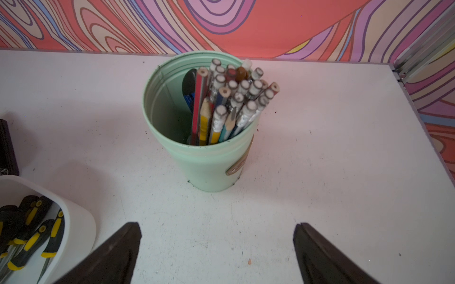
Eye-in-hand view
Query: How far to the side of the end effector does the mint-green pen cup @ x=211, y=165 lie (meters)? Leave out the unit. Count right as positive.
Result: -0.010
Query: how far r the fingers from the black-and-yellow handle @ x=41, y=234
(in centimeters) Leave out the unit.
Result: 29.8
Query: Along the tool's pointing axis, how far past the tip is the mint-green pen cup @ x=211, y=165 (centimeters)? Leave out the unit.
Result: 6.0
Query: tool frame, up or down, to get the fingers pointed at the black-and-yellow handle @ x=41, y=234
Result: down
